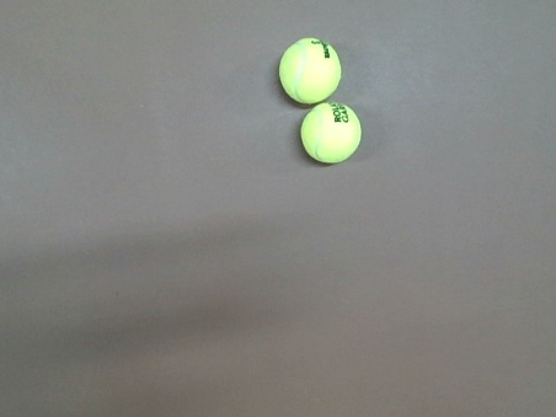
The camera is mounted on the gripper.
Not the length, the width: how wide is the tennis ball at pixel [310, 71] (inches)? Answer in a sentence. The tennis ball at pixel [310, 71] is roughly 2.5 in across.
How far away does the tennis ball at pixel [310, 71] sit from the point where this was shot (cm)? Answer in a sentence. The camera sees the tennis ball at pixel [310, 71] at a depth of 49.8 cm.
